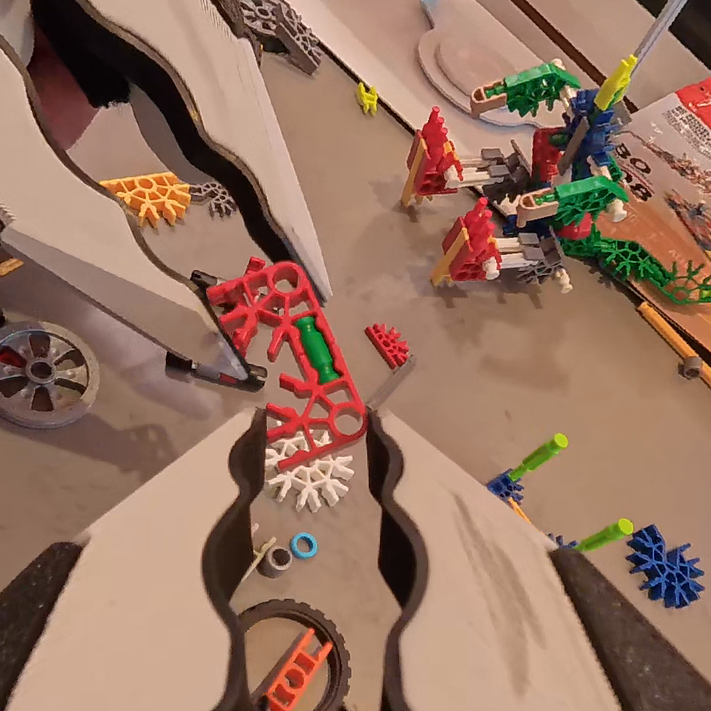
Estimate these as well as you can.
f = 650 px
If I'm looking through this camera, how far away is point <597, 11> (centimeters)? Use a full sentence. From the lens, point <597, 11> is about 62.2 centimeters away.
Give the depth of point <98, 4> relative to the camera. (Unit: centimeters) Use a full sentence. Point <98, 4> is at a depth of 15.6 centimeters.
Judge whether point <111, 622> lies more than 20 centimeters away from the camera. No.
please estimate depth for point <513, 307>
(Unit: centimeters) Use a full sentence. Point <513, 307> is at a depth of 35.3 centimeters.
What's the camera depth reading for point <138, 239> (centimeters)? Use a full sentence. Seen from the camera, point <138, 239> lies at a depth of 15.6 centimeters.
How far into the scene is point <427, 372>, counting from the camera (centimeters)? Use a full sentence. Point <427, 372> appears at a camera distance of 30.2 centimeters.
Please determine how far apart point <138, 239> and point <111, 622> are. (Unit: centimeters) Use a full sentence. The distance from point <138, 239> to point <111, 622> is 10.3 centimeters.
How far off is point <583, 126> from whoever took this picture (centimeters)? Use a full sentence. Relative to the camera, point <583, 126> sits at a depth of 31.4 centimeters.
